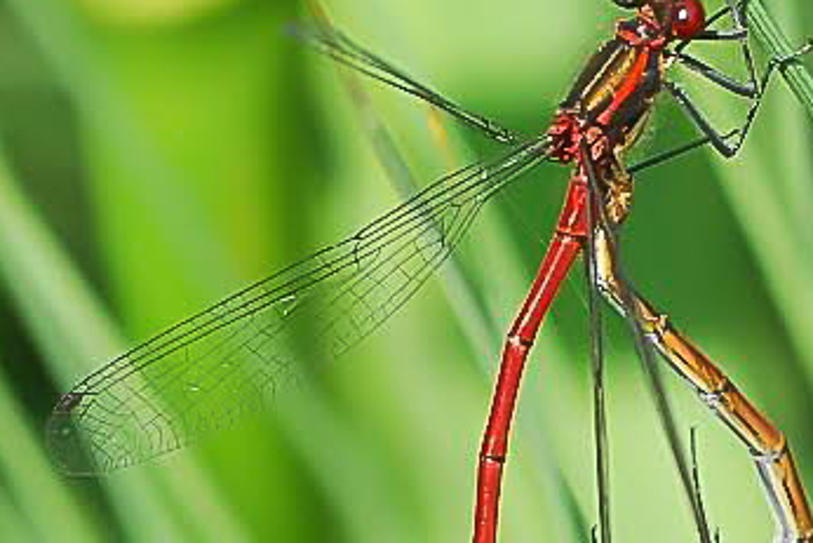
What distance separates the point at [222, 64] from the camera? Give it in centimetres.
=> 14.0
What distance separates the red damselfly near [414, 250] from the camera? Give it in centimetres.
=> 13.5
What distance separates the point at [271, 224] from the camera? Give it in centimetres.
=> 14.5
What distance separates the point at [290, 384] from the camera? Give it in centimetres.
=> 13.4
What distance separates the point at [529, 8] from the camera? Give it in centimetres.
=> 15.0
